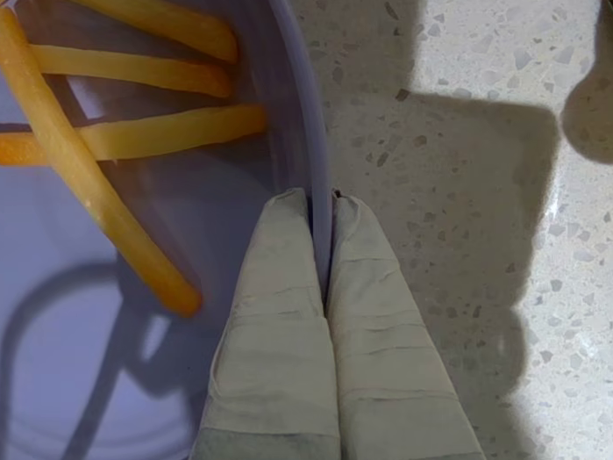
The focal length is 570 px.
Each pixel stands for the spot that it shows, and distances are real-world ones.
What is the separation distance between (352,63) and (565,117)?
0.192 ft

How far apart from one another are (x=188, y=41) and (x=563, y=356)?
0.474 feet

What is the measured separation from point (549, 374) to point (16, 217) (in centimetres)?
17.9

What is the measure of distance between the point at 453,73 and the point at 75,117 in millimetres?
113

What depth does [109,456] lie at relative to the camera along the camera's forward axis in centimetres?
18.5

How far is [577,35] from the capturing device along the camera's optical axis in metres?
0.15

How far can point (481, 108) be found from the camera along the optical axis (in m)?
0.16

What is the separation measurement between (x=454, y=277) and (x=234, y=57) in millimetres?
91

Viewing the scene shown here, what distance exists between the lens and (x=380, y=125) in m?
0.16

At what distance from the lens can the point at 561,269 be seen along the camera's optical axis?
16.7 cm

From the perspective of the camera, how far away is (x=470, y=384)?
0.18 meters

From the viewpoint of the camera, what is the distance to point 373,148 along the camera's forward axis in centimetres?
16.2

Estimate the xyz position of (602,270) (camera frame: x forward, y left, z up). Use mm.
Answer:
(166, -83, -12)

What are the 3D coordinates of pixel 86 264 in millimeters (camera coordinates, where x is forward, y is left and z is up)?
(182, 74, -12)

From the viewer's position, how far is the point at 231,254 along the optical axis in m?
0.17

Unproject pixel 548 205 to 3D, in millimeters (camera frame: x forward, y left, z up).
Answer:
(163, -67, 7)

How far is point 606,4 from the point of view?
0.487ft

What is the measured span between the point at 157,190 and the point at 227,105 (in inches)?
1.36
